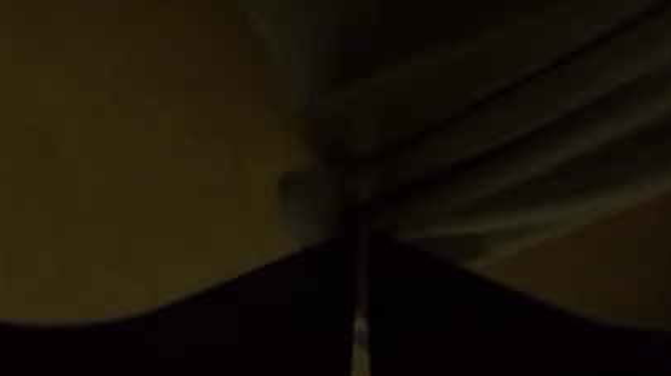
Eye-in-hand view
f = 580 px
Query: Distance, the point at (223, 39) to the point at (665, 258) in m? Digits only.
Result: 0.123
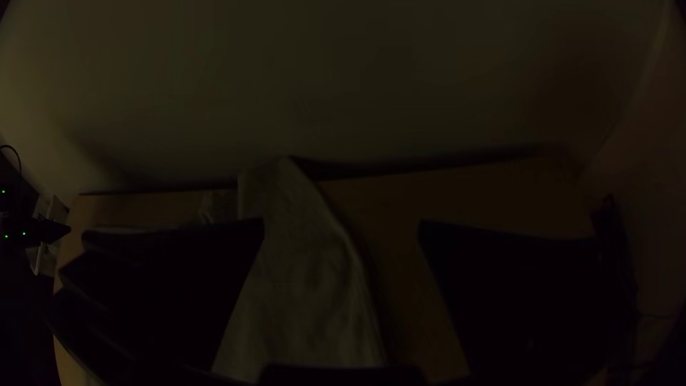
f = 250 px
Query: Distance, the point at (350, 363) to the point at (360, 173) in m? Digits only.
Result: 0.258
